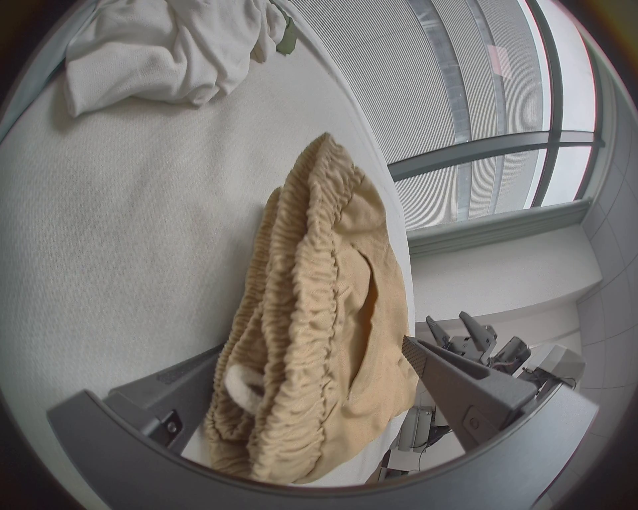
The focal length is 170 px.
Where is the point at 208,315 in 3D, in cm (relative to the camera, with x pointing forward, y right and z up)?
(6.5, -4.8, -2.7)

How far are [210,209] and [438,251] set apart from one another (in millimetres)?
2114

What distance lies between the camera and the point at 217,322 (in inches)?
2.64

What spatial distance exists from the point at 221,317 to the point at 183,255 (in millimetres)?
32

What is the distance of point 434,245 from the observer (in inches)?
63.67

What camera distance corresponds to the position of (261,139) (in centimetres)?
10.6

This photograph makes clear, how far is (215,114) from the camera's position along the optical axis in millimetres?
76

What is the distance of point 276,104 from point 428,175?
1.440 meters

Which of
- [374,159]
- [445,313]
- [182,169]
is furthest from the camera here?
[445,313]

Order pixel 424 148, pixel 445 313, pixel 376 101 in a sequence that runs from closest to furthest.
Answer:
pixel 376 101 < pixel 424 148 < pixel 445 313

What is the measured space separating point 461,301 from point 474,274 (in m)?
0.331

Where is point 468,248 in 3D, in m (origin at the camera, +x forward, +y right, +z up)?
(1.532, 1.666, 0.068)

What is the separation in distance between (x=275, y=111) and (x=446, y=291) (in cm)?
205.7

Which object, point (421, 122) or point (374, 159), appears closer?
point (374, 159)

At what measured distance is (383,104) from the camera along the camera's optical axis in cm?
83.7

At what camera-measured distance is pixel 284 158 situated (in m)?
0.126

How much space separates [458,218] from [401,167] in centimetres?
84.6

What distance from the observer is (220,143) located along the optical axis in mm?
79

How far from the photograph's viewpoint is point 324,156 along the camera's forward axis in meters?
0.074

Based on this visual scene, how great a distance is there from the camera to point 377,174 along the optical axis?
1.551ft

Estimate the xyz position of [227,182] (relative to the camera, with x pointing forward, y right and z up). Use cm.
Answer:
(8.2, -4.9, 3.9)

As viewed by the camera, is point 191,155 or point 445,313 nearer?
point 191,155

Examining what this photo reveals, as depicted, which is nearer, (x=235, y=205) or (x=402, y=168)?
(x=235, y=205)
